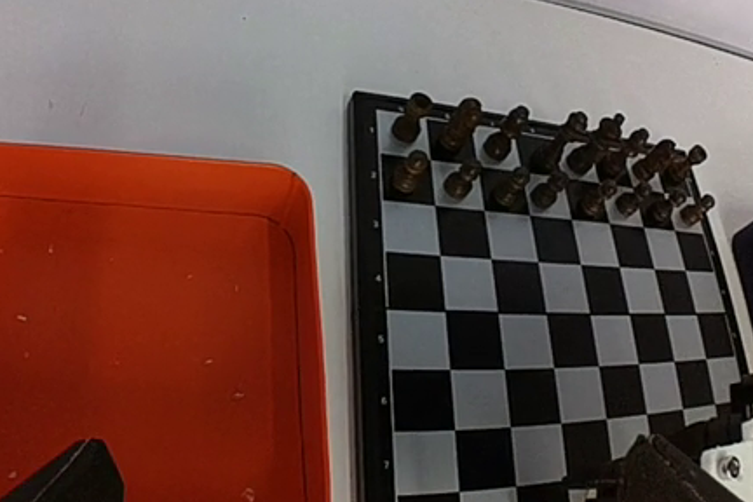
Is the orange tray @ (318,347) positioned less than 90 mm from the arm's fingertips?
Nope.
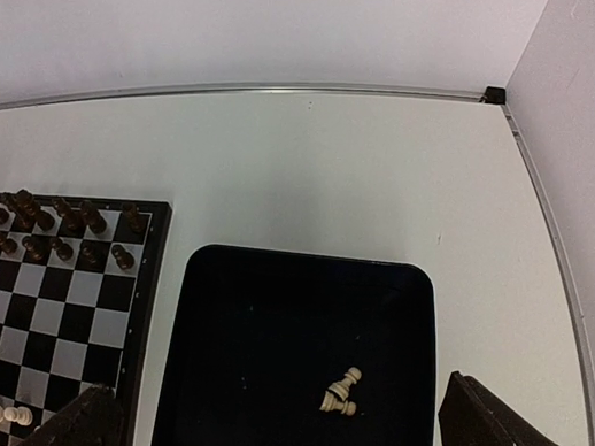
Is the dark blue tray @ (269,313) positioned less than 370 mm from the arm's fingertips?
Yep.
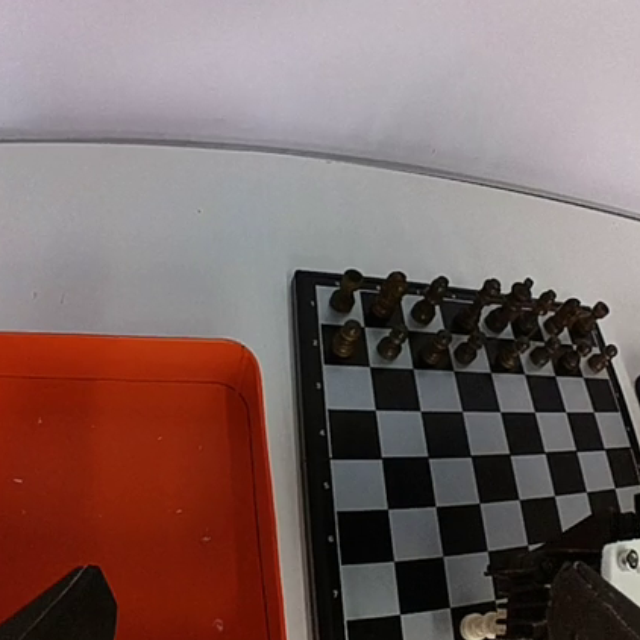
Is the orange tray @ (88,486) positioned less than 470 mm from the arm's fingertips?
Yep.
